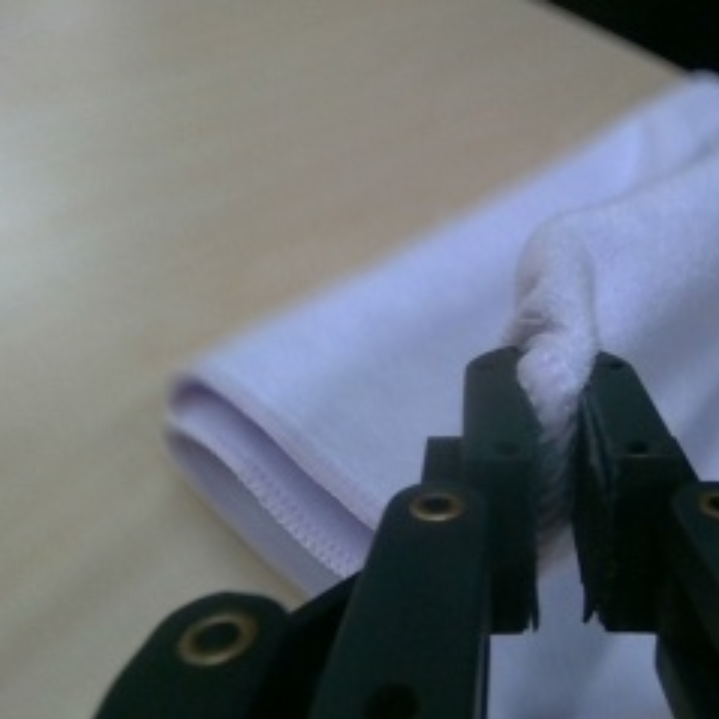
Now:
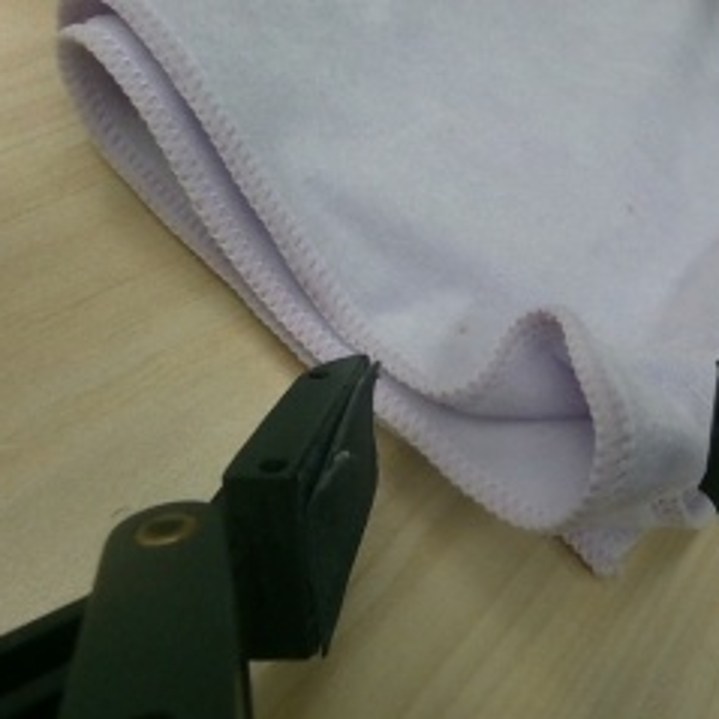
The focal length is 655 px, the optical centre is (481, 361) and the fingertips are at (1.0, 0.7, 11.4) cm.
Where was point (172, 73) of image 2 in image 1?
[280, 440]
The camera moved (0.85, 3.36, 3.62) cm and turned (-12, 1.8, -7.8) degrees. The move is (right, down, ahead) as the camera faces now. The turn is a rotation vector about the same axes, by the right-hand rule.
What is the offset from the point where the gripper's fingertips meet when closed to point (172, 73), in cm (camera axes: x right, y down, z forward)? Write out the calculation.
Match in image 1: (280, 440)
Lens distortion: small
With the camera's turn undone = (280, 440) rotated by (12, -1.8, 7.8) degrees = (257, 273)
Disparity in y = 273 − 73 = 200 px
Pixels from centre = 273 − 361 = -88 px
Depth = (focal length × move down − pixels from centre × move ahead) ÷ disparity = (655 × 3.36 − (-88) × 3.62) ÷ 200 = (2200.8 − (-318.56)) ÷ 200 = 2519.36 ÷ 200 = 12.6 cm
Right of the camera = (x − centre x) × depth ÷ focal length = (172 − 481) × 12.6 ÷ 655 = -5.9 cm
Down from the camera = (y − centre y) × depth ÷ focal length = (73 − 361) × 12.6 ÷ 655 = -5.5 cm
Offset = (right, down, depth) − fingertips = (-5.9, -5.5, 12.6) − (1.0, 0.7, 11.4) = (-6.9, -6.2, 1.2) cm
Is that point where the fingertips would close? no
